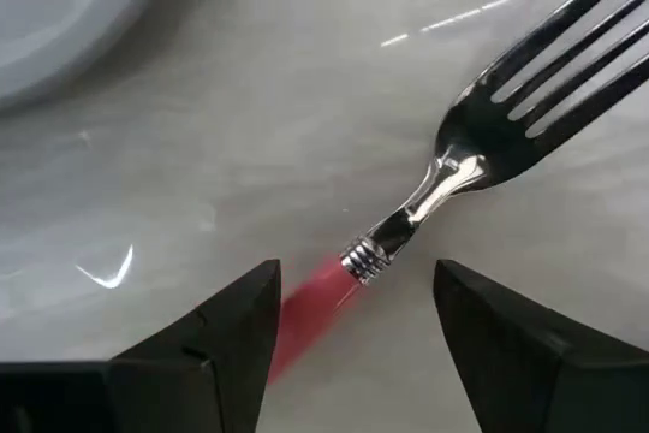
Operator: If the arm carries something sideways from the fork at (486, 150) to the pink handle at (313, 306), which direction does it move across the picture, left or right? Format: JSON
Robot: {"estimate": "left"}
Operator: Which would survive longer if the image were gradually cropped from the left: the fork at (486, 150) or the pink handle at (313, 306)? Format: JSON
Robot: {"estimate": "the fork"}
